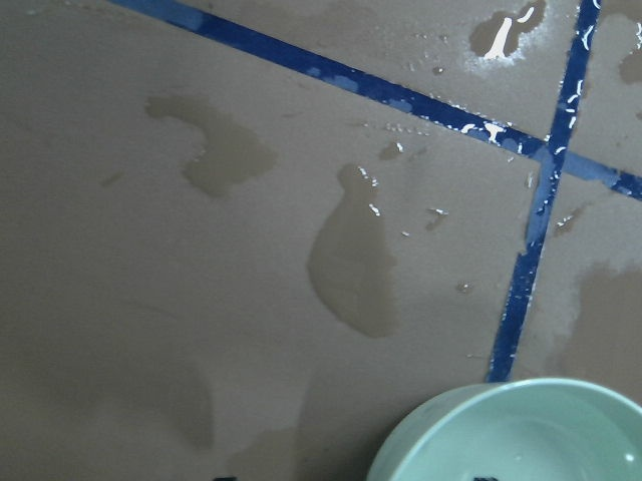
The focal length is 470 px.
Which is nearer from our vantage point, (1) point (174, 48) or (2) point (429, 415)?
(2) point (429, 415)

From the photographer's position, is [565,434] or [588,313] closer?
[565,434]

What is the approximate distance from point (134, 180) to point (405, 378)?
129 millimetres

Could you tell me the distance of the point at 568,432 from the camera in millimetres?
173

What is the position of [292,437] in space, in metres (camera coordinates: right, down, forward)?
(-0.011, 0.073, 0.175)

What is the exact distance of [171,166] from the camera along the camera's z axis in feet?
0.581

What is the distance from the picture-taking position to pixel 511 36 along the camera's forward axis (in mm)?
204

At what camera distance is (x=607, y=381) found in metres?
0.197

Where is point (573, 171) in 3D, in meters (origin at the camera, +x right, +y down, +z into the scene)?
(0.110, -0.031, 0.203)

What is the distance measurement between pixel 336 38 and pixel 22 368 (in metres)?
0.172

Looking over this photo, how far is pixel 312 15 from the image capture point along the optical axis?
0.626ft

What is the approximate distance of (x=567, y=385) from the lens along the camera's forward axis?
5.81 inches

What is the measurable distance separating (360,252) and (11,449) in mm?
143

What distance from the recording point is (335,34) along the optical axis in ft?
0.629

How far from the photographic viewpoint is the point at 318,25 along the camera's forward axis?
0.191m

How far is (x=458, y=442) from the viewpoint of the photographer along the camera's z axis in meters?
0.175

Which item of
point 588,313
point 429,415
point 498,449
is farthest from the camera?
point 588,313

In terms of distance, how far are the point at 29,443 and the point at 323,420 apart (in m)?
0.104

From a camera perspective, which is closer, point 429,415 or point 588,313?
point 429,415

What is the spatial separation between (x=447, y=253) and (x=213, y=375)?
0.341ft

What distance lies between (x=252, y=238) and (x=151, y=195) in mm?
41

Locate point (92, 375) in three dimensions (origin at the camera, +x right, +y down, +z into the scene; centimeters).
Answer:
(-8.2, 4.7, 16.7)

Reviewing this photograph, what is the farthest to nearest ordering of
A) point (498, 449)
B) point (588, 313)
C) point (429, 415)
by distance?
point (588, 313)
point (498, 449)
point (429, 415)
